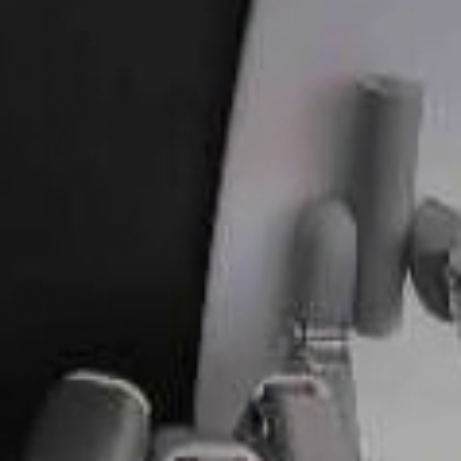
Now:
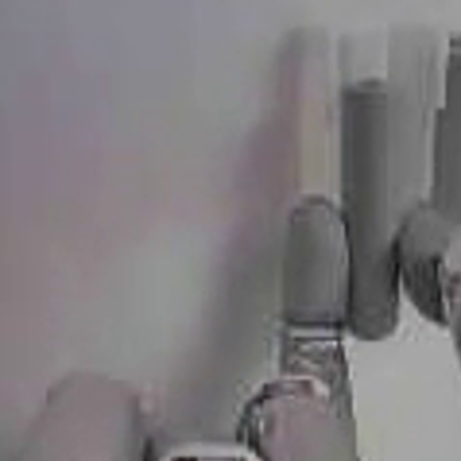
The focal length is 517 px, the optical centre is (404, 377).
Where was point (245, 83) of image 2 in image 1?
out of view
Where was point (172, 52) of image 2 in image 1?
out of view
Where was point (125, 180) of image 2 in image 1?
out of view
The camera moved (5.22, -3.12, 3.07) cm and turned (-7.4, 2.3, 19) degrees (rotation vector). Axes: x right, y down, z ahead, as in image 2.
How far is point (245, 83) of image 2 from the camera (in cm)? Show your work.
In image 1: out of view, so can't triangulate
Estimated depth: about 11.0 cm
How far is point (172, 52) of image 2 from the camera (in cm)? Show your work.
In image 1: out of view, so can't triangulate
Estimated depth: about 9.5 cm
